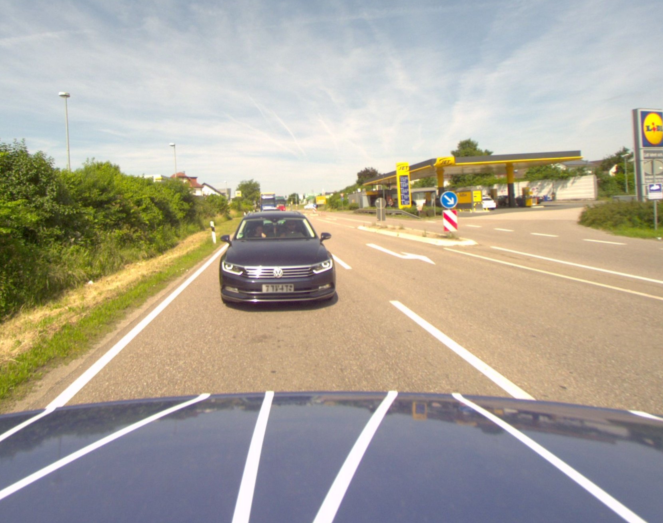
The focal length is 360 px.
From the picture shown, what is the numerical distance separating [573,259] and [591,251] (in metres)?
2.10

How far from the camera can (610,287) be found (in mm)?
7764

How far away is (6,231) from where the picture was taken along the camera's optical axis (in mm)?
6536

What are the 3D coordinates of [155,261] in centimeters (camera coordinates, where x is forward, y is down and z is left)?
(1338, 5, 693)

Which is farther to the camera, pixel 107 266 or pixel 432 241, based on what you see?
pixel 432 241

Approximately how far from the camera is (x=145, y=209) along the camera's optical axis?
13.9 m

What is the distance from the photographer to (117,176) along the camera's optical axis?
51.5 ft

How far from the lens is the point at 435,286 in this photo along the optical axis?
7.90m

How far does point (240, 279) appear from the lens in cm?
519

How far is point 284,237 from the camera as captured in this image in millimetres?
7562

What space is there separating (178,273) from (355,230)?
14.6 meters

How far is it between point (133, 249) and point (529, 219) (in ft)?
87.2

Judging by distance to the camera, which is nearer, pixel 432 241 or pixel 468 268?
pixel 468 268

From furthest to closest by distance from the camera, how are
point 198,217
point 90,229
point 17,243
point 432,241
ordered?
point 198,217
point 432,241
point 90,229
point 17,243

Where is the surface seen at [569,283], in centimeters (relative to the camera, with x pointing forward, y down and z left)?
(811, 34, -446)

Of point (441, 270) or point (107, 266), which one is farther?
point (107, 266)

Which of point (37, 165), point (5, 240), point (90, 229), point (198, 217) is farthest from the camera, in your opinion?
point (198, 217)

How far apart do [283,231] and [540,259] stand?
7.11 metres

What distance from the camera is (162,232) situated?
15.5 metres

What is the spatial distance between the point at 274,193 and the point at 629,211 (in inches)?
1998

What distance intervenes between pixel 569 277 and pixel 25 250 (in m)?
12.2

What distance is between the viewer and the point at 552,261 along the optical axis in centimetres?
1074

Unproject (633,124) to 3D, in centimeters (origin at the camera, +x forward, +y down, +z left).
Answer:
(2167, -752, -1571)
